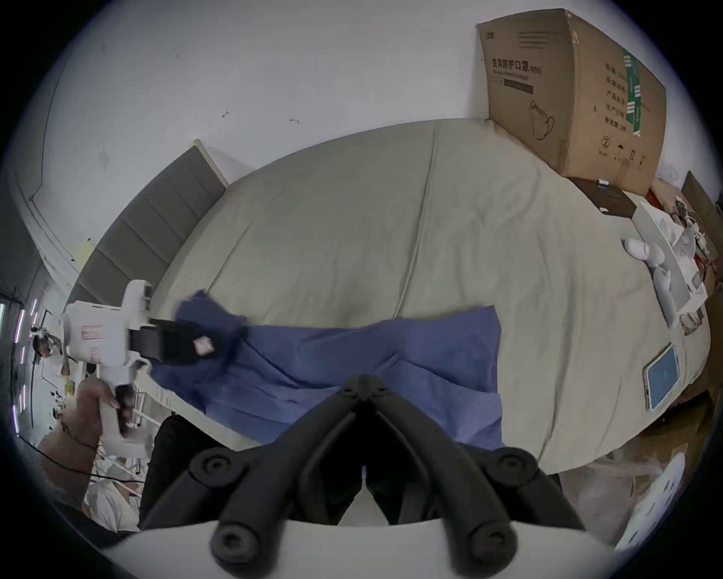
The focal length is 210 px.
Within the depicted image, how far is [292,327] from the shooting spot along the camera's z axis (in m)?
0.312

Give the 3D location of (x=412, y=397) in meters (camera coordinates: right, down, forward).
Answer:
(0.054, 0.113, 0.203)

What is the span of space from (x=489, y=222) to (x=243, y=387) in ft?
1.580

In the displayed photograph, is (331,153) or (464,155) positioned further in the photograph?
(331,153)

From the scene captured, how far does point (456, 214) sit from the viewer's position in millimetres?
353

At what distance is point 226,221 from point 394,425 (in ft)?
2.822

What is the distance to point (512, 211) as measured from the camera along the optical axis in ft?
1.056

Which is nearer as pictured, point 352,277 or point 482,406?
point 482,406

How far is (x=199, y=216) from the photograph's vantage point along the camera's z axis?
2.872 ft

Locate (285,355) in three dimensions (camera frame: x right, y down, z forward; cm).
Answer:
(-10.7, 9.2, 28.1)

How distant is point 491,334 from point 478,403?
8.2cm

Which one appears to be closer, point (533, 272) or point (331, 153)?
point (533, 272)

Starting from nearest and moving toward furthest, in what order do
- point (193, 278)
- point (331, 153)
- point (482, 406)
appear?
1. point (482, 406)
2. point (193, 278)
3. point (331, 153)

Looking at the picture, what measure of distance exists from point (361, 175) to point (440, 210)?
0.279m

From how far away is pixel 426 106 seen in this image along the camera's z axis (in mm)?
703

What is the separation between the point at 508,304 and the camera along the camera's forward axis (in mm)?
238

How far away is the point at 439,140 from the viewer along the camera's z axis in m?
0.570

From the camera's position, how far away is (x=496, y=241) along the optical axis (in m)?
0.296

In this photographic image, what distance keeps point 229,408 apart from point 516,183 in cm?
70.5

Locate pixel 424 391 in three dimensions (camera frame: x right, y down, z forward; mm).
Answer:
(67, 107, 204)

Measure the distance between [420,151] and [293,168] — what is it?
0.515 m

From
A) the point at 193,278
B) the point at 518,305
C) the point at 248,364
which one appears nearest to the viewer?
the point at 518,305

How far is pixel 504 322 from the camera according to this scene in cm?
22.9
